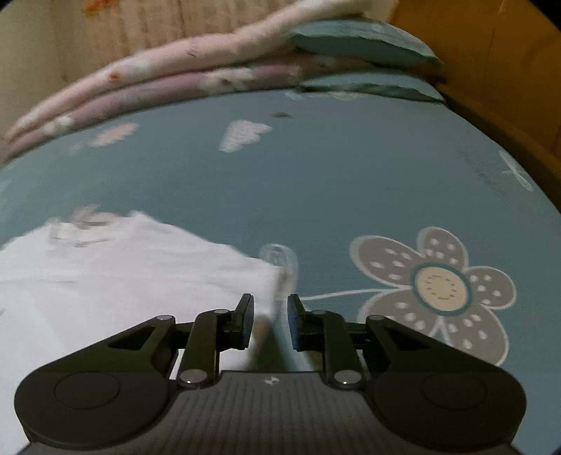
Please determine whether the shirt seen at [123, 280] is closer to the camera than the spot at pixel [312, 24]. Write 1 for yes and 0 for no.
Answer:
1
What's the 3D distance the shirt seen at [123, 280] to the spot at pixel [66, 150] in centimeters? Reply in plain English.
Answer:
Measured in 3D, the distance from the shirt seen at [123, 280] to the spot at pixel [66, 150] is 64.8 centimetres.
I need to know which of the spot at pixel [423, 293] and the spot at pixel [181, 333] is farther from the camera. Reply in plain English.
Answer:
In this photo, of the spot at pixel [423, 293] and the spot at pixel [181, 333], the more distant one is the spot at pixel [423, 293].
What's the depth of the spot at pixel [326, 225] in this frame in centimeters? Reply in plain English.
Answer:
Measured from the camera, the spot at pixel [326, 225] is 23.7 centimetres away.
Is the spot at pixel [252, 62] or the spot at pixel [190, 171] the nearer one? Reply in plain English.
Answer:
Between the spot at pixel [252, 62] and the spot at pixel [190, 171], the one more in the foreground is the spot at pixel [190, 171].
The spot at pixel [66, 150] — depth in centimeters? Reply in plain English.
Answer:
The estimated depth of the spot at pixel [66, 150] from the camera is 54.4 centimetres.
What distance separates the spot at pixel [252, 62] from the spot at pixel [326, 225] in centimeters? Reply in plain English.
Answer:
A straight line from the spot at pixel [252, 62] to the spot at pixel [326, 225] would be 66.2 centimetres long.
